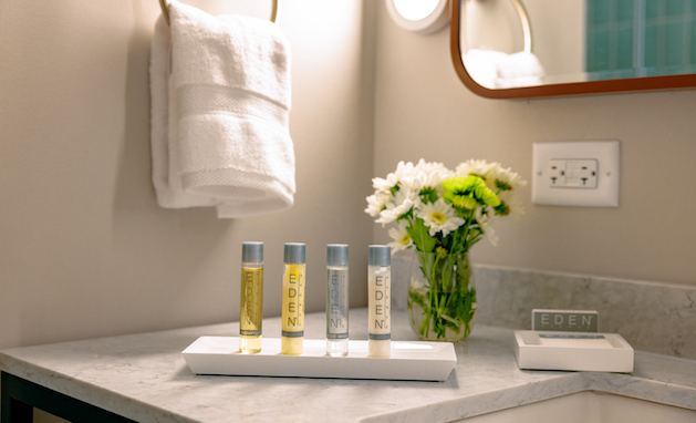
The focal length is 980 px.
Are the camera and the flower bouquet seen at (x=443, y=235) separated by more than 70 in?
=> Nope
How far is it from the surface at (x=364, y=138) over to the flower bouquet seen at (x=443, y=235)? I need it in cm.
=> They're about 31.1 cm apart.
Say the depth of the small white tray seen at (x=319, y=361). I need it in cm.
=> I'd say 93.7 cm.
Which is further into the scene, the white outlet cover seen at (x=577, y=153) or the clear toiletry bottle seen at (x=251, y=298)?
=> The farther one is the white outlet cover.
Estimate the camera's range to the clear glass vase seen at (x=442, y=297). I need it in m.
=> I'd estimate 1.095 m.
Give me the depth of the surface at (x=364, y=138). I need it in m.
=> Depth: 1.351 m.
